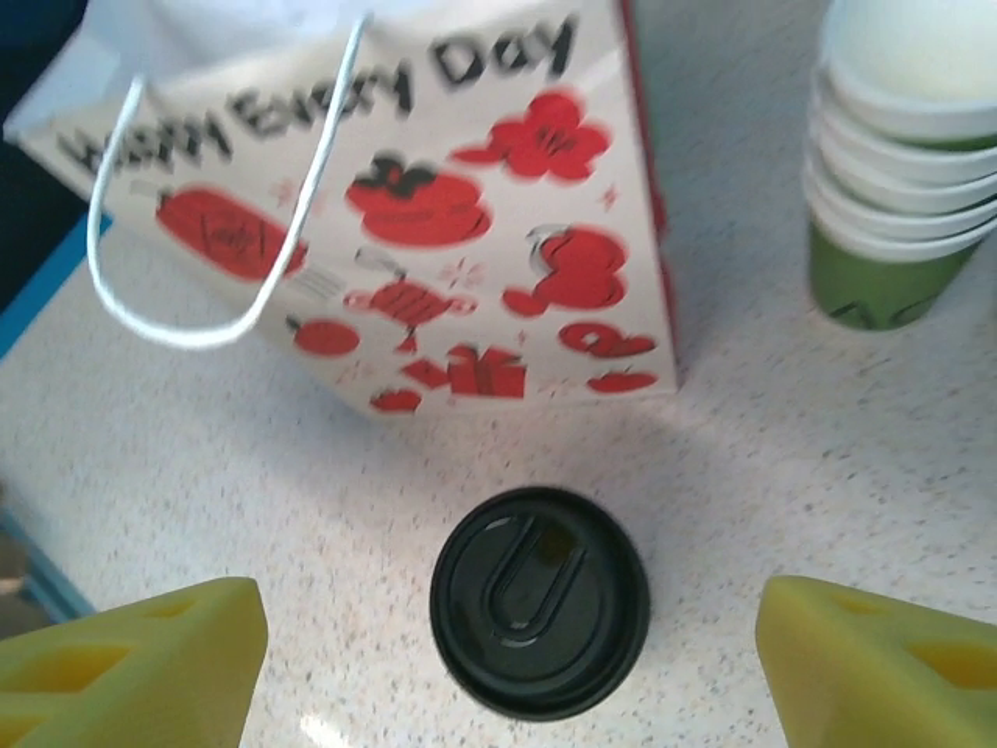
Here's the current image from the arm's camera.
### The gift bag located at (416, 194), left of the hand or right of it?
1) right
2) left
2

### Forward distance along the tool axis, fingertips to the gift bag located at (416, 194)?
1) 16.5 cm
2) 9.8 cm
1

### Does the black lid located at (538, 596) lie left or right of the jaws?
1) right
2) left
1

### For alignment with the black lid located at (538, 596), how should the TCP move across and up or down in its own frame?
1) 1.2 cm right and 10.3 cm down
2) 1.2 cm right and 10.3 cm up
1

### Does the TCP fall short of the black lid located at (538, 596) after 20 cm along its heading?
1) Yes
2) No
2

